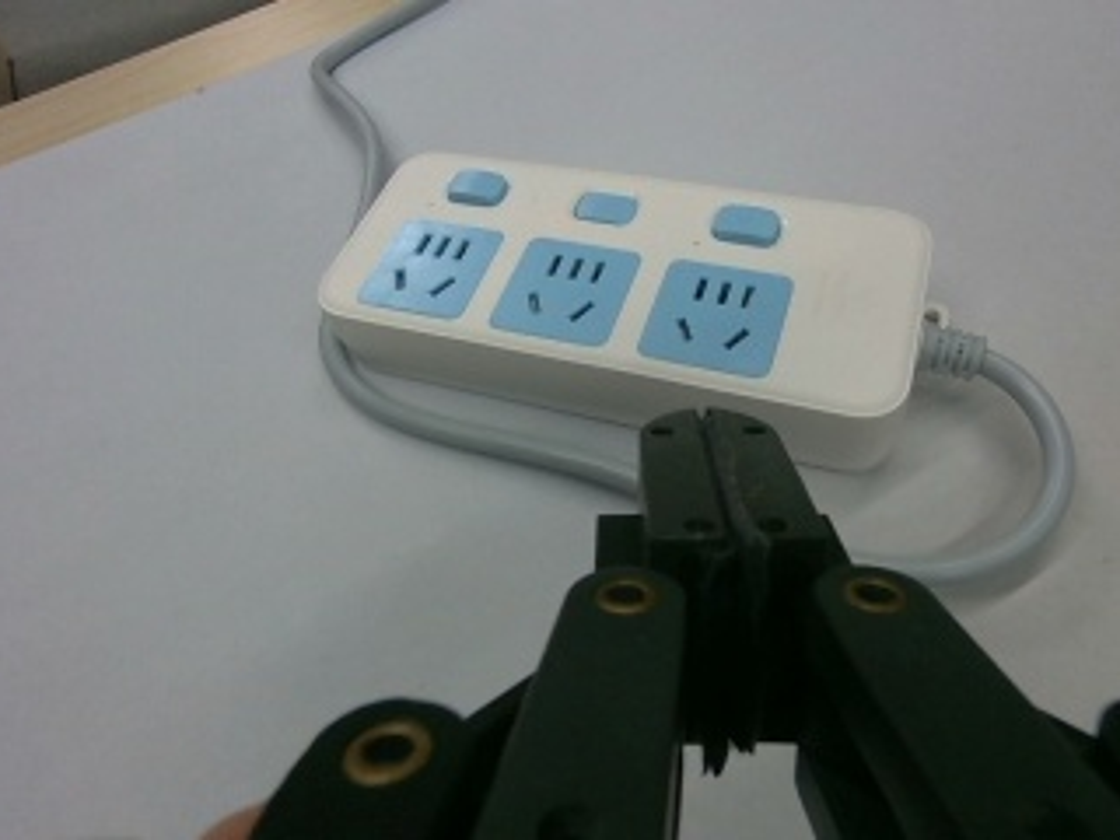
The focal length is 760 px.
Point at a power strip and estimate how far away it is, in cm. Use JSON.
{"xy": [621, 299], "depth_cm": 20.4}
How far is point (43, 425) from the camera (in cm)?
24.1
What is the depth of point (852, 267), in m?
0.203
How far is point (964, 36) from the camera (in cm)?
30.1
